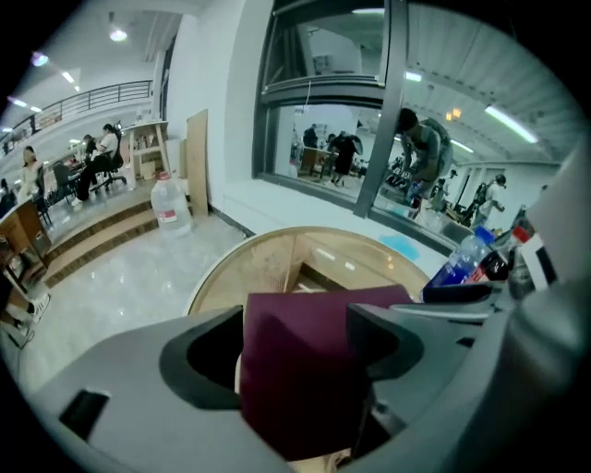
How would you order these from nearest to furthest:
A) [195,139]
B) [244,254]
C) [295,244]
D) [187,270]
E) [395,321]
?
[395,321] → [244,254] → [295,244] → [187,270] → [195,139]

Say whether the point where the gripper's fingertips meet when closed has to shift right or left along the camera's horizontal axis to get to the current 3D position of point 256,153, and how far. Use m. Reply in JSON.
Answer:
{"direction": "left", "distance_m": 0.319}

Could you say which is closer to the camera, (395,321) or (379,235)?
(395,321)

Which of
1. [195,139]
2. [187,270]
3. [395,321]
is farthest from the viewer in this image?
[195,139]

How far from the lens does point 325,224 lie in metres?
0.646

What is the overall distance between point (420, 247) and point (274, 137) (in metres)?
1.282

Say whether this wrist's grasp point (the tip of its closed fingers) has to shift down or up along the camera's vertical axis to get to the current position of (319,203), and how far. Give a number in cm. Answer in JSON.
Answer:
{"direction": "up", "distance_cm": 26.5}

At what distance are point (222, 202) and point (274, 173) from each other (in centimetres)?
52.2

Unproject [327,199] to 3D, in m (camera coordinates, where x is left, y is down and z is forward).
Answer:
(-0.196, -0.247, 0.830)

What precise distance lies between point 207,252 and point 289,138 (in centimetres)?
119.1

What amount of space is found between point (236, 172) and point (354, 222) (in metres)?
0.906

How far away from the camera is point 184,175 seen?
1.332 meters

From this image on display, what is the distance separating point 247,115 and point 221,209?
30.91 inches

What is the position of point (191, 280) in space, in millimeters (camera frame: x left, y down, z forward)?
(615, 245, 696)

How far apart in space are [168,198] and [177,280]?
0.579 meters

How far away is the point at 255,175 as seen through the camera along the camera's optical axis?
1074mm

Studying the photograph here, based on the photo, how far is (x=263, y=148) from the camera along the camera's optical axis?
3.281 ft

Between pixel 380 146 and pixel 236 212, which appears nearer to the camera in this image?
pixel 380 146

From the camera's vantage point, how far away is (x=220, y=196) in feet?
3.465

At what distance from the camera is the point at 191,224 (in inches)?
40.60

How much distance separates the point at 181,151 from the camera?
1199 millimetres

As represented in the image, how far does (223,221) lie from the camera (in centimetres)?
117.6

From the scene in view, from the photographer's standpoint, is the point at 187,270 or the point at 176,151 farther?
the point at 176,151

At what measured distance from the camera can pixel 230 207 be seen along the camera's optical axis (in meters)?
1.023

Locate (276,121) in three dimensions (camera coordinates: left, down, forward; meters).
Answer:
(0.155, -0.960, 0.933)

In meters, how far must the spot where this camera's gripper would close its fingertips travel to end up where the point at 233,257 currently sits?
0.243

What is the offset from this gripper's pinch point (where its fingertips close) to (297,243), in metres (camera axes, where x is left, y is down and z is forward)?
(0.001, -0.039, 0.355)
